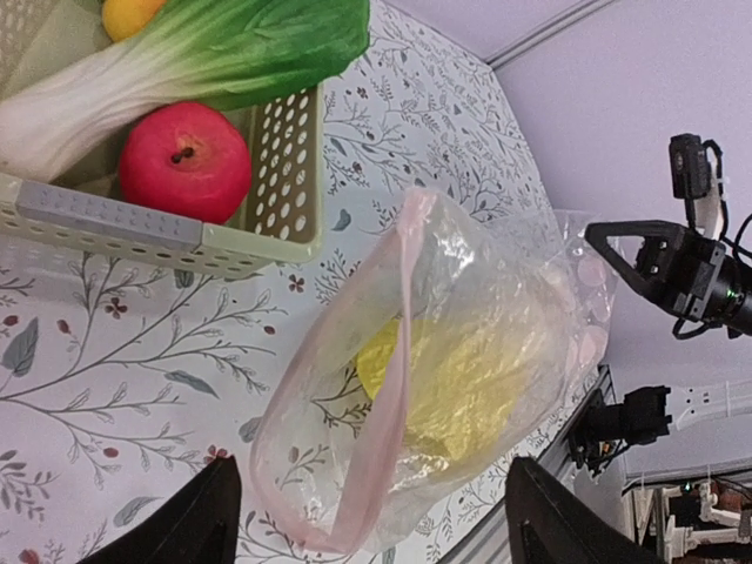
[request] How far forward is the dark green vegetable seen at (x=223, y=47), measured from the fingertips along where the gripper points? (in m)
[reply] approximately 0.148m
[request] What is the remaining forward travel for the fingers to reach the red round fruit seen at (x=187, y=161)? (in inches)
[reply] approximately 4.9in
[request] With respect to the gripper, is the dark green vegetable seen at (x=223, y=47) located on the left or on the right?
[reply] left
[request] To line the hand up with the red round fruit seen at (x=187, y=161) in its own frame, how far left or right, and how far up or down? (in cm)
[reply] left 9.2cm and up 6.2cm
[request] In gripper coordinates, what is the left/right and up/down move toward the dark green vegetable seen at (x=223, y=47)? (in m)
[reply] left 0.078m and up 0.119m
